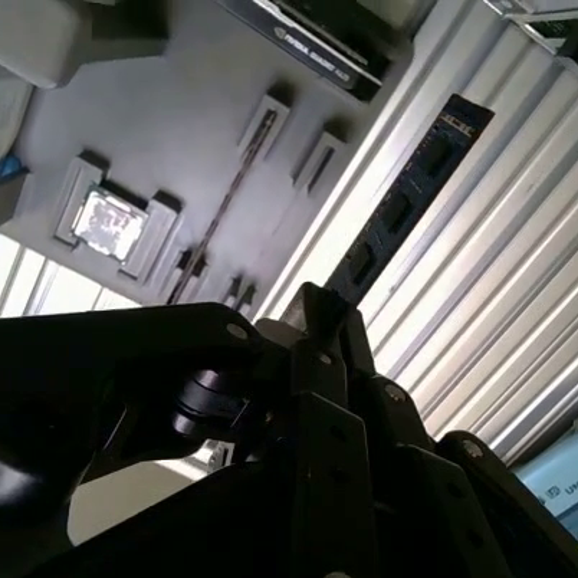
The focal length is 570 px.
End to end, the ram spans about 57 millimeters.
